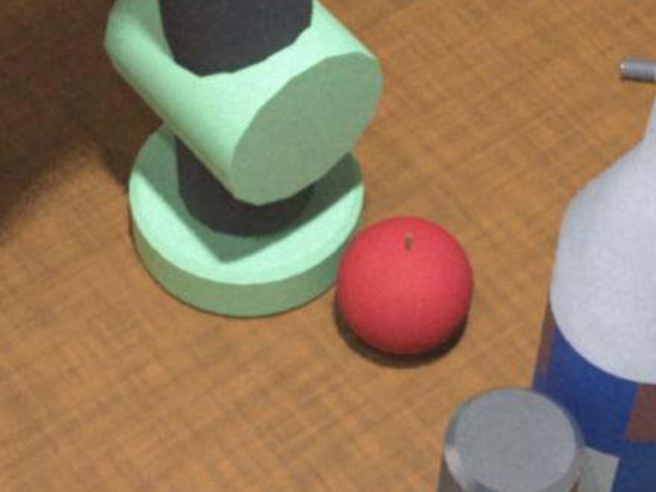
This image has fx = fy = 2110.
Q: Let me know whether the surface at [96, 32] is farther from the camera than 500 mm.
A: Yes.
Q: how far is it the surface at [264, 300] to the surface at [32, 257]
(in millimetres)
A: The distance from the surface at [264, 300] to the surface at [32, 257] is 117 mm.
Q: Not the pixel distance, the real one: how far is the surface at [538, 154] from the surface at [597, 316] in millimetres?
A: Between the surface at [538, 154] and the surface at [597, 316], the distance is 276 mm.
